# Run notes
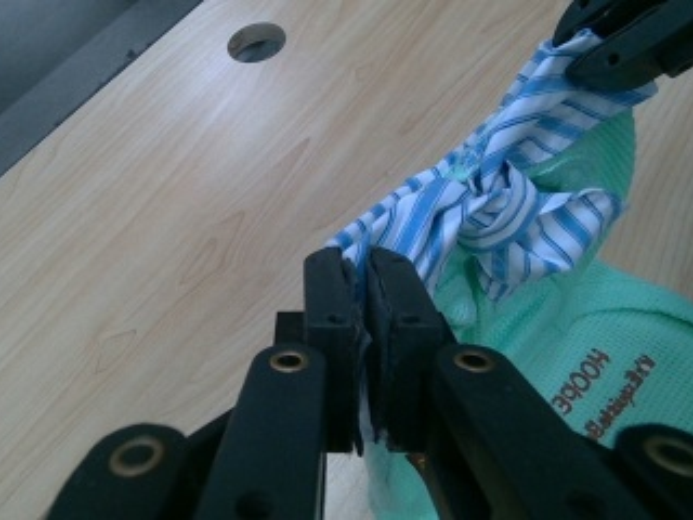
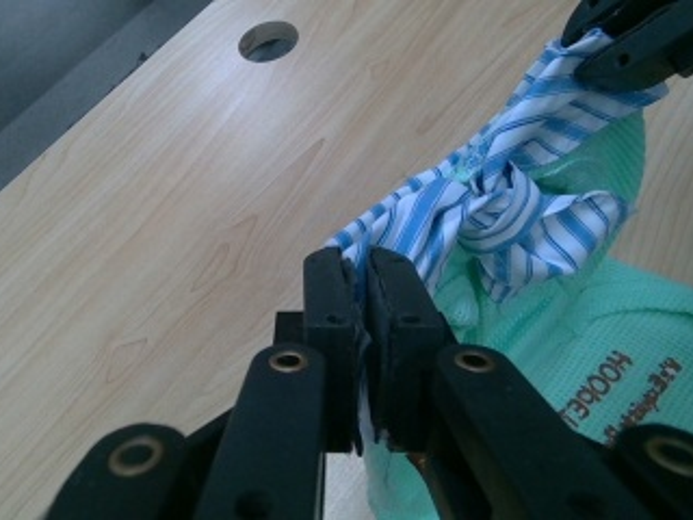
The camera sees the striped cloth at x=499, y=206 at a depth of 108 mm.
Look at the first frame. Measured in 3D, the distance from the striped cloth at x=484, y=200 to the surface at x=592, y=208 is 39 mm.
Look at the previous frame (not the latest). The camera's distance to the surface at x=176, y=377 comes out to 252 mm.
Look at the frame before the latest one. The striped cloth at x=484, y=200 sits 106 mm from the camera.
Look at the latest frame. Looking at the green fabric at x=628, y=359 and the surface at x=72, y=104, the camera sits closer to the green fabric at x=628, y=359.
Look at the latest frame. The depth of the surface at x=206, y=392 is 243 mm.
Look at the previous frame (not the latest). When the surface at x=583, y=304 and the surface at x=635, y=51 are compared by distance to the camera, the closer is the surface at x=635, y=51.
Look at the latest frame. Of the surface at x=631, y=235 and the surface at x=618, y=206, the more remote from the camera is the surface at x=631, y=235.
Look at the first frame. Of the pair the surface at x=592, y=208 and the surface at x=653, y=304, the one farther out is the surface at x=653, y=304.
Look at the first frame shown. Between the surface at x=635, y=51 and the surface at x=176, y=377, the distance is 241 mm.
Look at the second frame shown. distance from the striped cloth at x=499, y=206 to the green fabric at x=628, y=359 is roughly 164 mm
